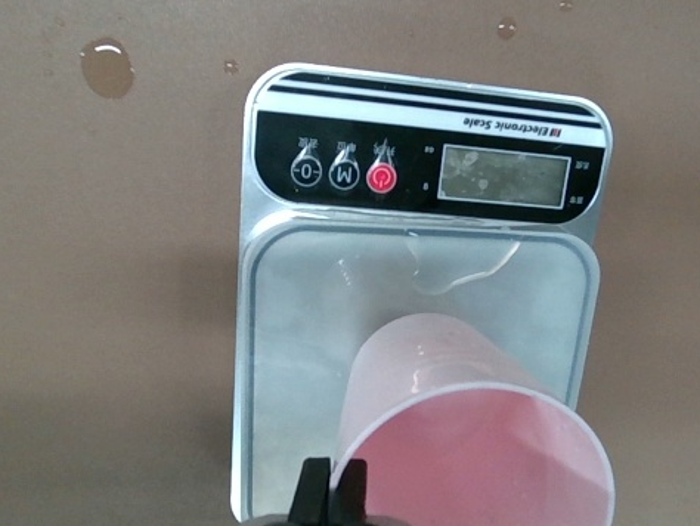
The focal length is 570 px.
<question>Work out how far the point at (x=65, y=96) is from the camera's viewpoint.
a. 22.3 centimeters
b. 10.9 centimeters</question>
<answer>a.</answer>
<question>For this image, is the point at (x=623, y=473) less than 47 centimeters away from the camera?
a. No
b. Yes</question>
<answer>b.</answer>
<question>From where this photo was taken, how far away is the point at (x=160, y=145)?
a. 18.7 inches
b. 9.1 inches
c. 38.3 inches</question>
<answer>b.</answer>
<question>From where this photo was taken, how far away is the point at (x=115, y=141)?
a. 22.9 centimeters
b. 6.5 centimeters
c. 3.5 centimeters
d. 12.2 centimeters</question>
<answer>a.</answer>
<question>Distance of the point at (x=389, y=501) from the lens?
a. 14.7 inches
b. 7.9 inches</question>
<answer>b.</answer>
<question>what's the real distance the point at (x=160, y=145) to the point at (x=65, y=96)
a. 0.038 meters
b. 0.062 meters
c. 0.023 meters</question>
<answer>a.</answer>
